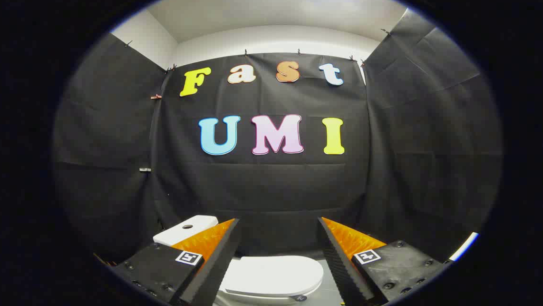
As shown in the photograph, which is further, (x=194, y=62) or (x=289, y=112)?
(x=194, y=62)

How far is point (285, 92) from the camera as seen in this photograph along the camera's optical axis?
1.196 m

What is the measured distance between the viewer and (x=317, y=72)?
1.240 meters

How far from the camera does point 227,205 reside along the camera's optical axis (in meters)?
1.025

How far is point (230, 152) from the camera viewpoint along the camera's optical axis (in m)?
1.077

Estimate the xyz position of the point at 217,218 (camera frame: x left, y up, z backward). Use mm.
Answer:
(408, -549, -1017)

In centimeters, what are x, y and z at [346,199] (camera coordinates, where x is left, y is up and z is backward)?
(-55.2, -39.6, -101.4)

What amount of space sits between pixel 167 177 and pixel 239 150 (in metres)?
0.667

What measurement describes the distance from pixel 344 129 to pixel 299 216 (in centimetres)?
81.6

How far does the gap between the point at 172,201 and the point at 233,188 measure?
1.926 feet

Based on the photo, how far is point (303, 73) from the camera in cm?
124.4

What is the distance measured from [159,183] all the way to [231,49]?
1741 millimetres

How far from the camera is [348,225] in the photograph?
100.5 centimetres

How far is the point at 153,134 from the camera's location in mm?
1087

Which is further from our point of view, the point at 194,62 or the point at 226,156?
the point at 194,62

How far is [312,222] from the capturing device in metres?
0.993

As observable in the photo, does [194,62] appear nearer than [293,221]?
No
